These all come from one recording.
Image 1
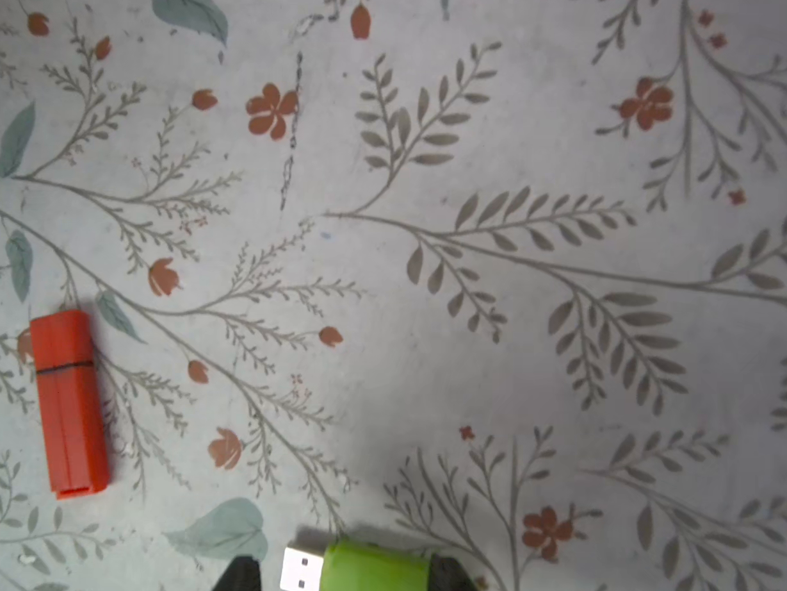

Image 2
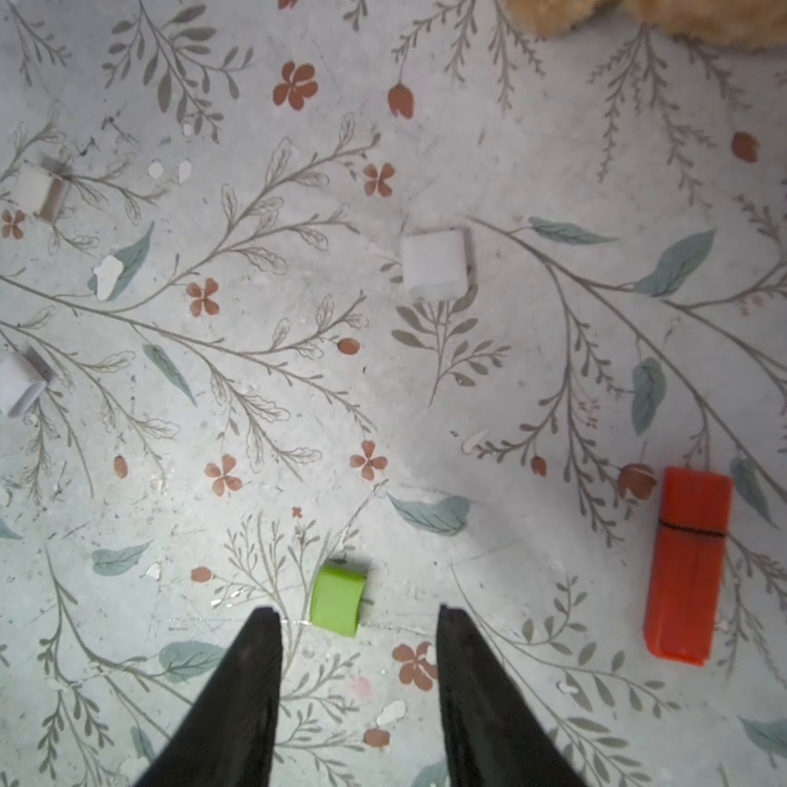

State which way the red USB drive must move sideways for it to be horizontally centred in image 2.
Left
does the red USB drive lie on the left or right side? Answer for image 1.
Left
